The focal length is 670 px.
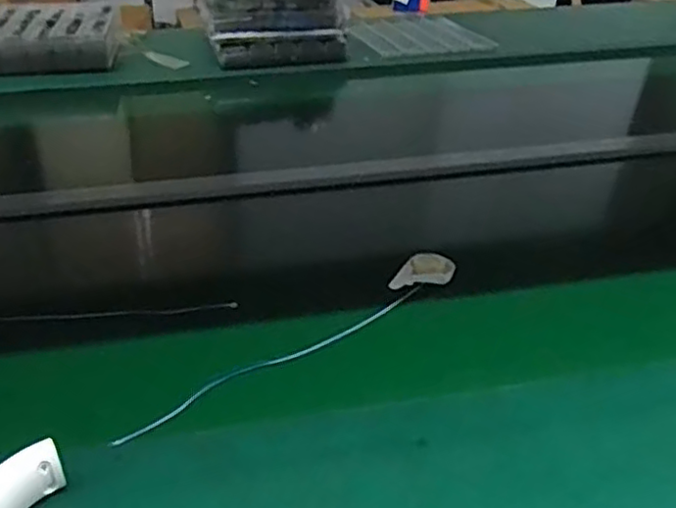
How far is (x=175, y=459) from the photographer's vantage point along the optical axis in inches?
18.26

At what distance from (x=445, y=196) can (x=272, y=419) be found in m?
2.223

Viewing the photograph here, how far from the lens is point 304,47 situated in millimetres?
1311

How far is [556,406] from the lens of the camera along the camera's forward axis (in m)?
0.530

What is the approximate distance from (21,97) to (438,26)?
0.945 m

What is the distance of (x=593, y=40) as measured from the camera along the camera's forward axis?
2282 mm

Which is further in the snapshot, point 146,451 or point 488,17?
point 488,17

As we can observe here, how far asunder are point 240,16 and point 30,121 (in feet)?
1.507

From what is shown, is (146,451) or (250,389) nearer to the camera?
(146,451)

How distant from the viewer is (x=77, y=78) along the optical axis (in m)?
1.247

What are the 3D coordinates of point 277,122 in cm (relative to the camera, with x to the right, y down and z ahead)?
(-13.7, -29.3, 151.4)

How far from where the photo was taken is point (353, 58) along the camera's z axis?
134.8 cm

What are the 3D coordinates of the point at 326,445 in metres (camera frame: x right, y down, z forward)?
(-0.008, 0.139, 0.482)

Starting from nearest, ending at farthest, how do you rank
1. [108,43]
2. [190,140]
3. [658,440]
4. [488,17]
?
[658,440] < [108,43] < [190,140] < [488,17]

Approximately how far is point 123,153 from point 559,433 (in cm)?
121.7

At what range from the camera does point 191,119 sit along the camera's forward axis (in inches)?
56.95

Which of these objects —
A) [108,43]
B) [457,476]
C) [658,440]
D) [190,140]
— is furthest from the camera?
[190,140]

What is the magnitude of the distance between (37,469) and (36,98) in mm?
1016

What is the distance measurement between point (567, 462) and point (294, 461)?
0.190 meters

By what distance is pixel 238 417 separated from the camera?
505 millimetres

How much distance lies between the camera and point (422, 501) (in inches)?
17.58

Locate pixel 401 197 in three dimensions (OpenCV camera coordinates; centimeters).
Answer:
(23.1, -20.9, 259.1)

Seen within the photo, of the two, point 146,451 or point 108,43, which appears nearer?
point 146,451
